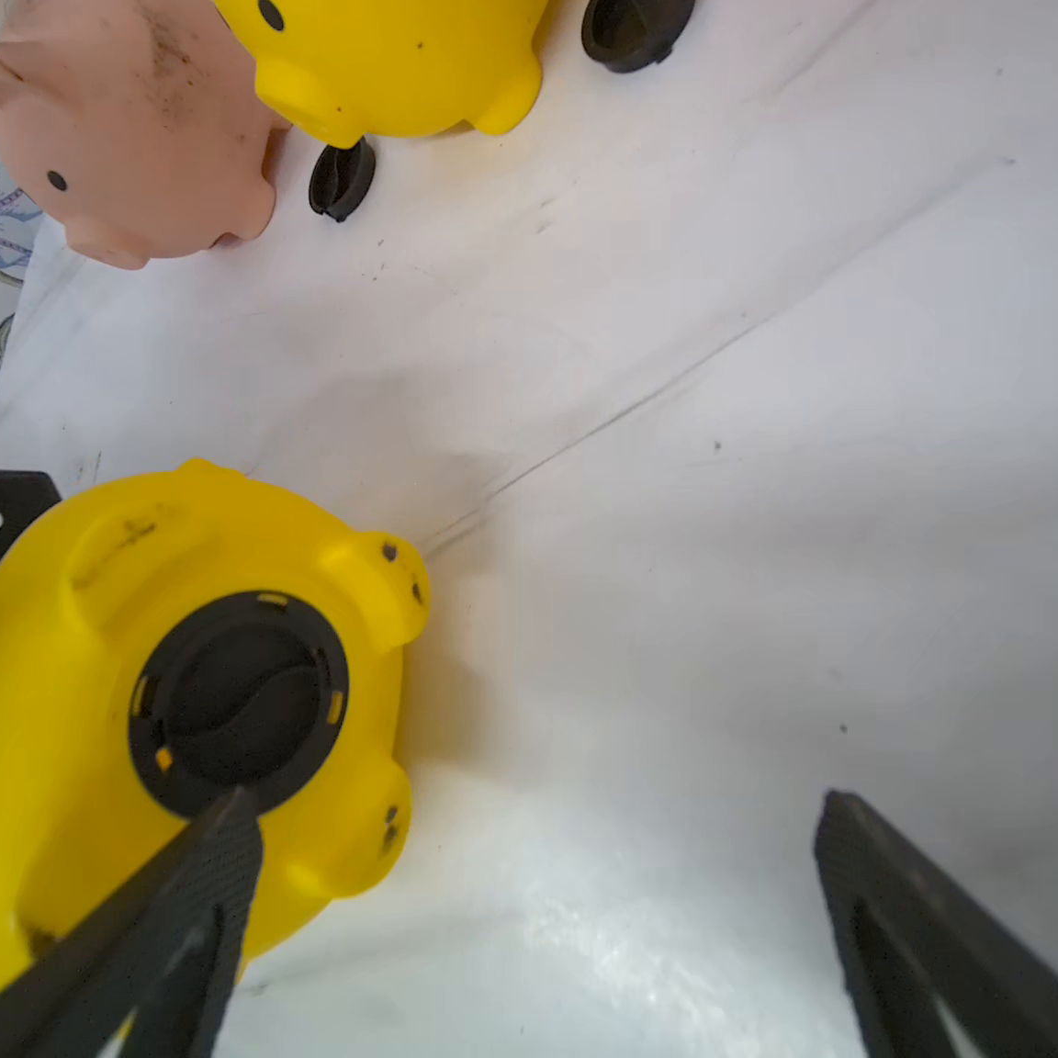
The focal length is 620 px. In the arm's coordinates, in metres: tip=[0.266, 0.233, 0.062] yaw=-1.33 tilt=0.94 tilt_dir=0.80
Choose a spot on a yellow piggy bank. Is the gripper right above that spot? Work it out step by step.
Yellow piggy bank: pixel (390, 45)
Spot straight below the gripper: (672, 791)
Offset right in the image ~ -0.041 m
Offset up in the image ~ 0.168 m
Image right, in the arm's axes = (cos(yaw), sin(yaw)) = (cos(-1.33), sin(-1.33)) = (0.238, -0.971)
Image up, in the arm's axes = (-sin(yaw), cos(yaw)) = (0.971, 0.238)
Move = offset right * image right + offset up * image up = -0.041 * (0.238, -0.971) + 0.168 * (0.971, 0.238) = (0.153, 0.080) m
Goal = tip + move = (0.266, 0.233) + (0.153, 0.080) = (0.419, 0.313) m
Length of the move = sqrt(0.153**2 + 0.080**2) = 0.173 m
Lined up (within 0.02 m)? 0.173 >= 0.02, so no
